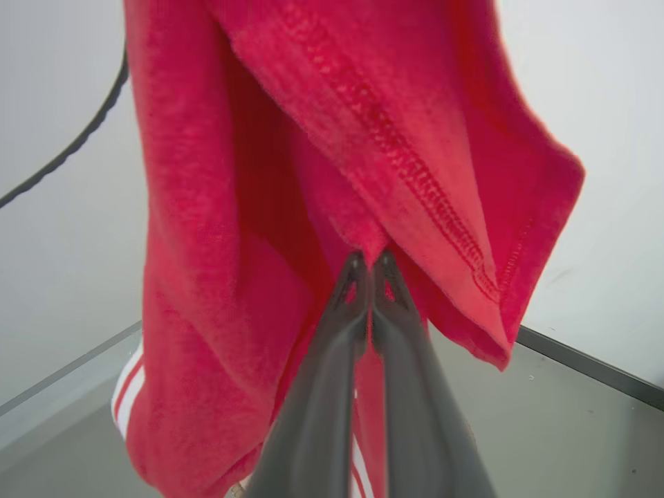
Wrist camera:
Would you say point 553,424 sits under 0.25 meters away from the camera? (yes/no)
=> no
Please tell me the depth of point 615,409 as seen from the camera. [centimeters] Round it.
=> 48 centimeters
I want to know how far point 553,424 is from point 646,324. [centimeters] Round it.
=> 19 centimeters
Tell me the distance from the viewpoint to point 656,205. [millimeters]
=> 383 millimeters
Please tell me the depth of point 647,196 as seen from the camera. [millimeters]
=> 384 millimeters
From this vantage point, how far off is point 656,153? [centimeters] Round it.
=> 36 centimeters
